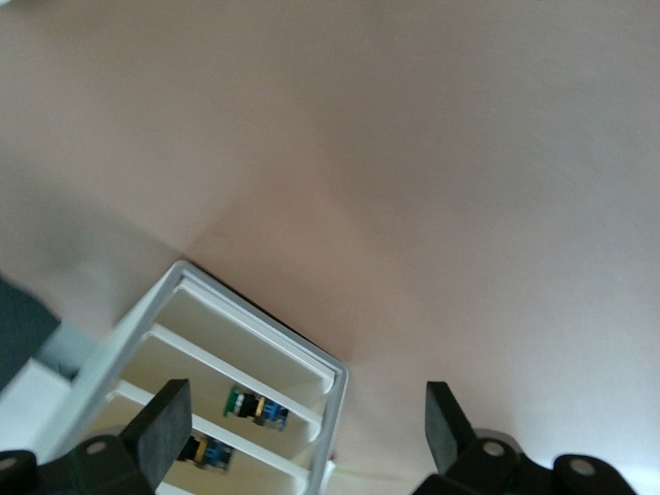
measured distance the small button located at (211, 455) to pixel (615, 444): 52.3 cm
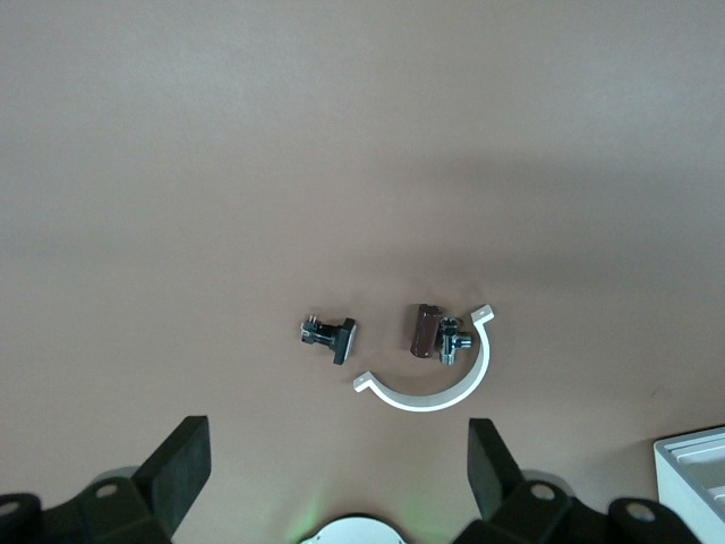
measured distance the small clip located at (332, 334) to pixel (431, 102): 28.7 cm
